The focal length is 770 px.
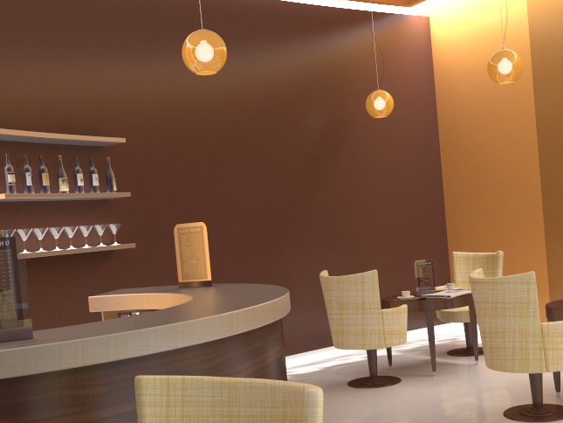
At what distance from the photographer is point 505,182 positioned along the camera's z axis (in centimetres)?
842

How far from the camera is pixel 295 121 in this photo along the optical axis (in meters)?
8.24

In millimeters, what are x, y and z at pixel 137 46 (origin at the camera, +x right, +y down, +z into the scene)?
(-1271, -1453, 7009)

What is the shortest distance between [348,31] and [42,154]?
401cm

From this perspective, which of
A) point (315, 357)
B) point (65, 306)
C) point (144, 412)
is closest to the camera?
point (144, 412)

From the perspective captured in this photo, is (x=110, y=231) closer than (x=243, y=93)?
Yes

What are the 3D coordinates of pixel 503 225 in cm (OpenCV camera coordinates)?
(246, 16, 849)

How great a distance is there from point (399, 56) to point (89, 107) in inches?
159

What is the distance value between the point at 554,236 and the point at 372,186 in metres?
2.08

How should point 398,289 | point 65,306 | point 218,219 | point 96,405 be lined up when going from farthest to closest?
point 398,289, point 218,219, point 65,306, point 96,405

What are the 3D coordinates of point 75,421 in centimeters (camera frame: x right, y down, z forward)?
(-75, 77, 283)

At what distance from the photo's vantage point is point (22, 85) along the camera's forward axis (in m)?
5.99

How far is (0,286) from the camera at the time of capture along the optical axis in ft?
9.68

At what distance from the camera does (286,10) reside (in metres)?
8.27

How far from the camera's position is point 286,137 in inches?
321

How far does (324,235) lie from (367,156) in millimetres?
1097

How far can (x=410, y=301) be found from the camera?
6.84 meters

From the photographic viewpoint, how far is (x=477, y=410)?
5458 millimetres

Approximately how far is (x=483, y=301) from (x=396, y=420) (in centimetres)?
106

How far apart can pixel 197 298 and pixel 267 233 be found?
382cm

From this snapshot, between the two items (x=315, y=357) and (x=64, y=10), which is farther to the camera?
(x=315, y=357)

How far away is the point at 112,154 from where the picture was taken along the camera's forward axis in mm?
6683

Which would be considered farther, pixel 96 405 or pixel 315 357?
pixel 315 357
